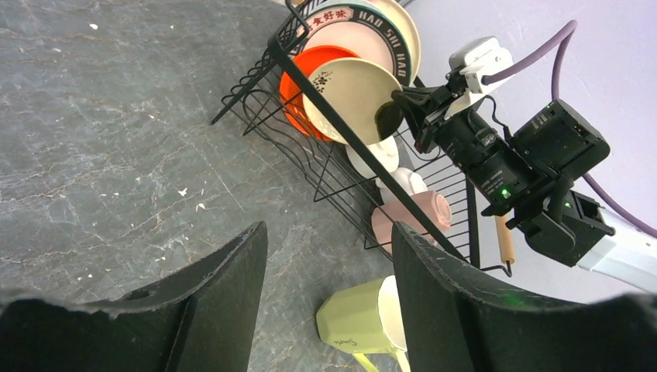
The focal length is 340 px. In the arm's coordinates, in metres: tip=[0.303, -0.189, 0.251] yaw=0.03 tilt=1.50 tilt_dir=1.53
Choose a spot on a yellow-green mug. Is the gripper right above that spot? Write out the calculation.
Yellow-green mug: pixel (359, 315)
Going straight down, the gripper lands at: (142, 318)
Gap right in the image ~ 0.198 m
Gap up in the image ~ 0.019 m
Image right, in the arm's axes = (cos(yaw), sin(yaw)) = (cos(0.03), sin(0.03)) = (1.000, 0.030)
Image up, in the arm's axes = (-sin(yaw), cos(yaw)) = (-0.030, 1.000)
Move = gap right * image right + gap up * image up = 0.198 * (1.000, 0.030) + 0.019 * (-0.030, 1.000) = (0.197, 0.025) m
New position = tip + move = (0.303, -0.189) + (0.197, 0.025) = (0.500, -0.164) m
Distance to move = sqrt(0.197**2 + 0.025**2) = 0.199 m
Lined up (within 0.02 m)? 0.199 >= 0.02, so no
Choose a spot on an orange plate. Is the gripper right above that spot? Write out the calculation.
Orange plate: pixel (313, 57)
Going straight down, the gripper lands at: (142, 318)
Gap right in the image ~ 0.096 m
Gap up in the image ~ 0.355 m
Image right, in the arm's axes = (cos(yaw), sin(yaw)) = (cos(0.03), sin(0.03)) = (1.000, 0.030)
Image up, in the arm's axes = (-sin(yaw), cos(yaw)) = (-0.030, 1.000)
Move = gap right * image right + gap up * image up = 0.096 * (1.000, 0.030) + 0.355 * (-0.030, 1.000) = (0.085, 0.358) m
New position = tip + move = (0.303, -0.189) + (0.085, 0.358) = (0.388, 0.169) m
Distance to move = sqrt(0.085**2 + 0.358**2) = 0.368 m
Lined up (within 0.02 m)? 0.368 >= 0.02, so no
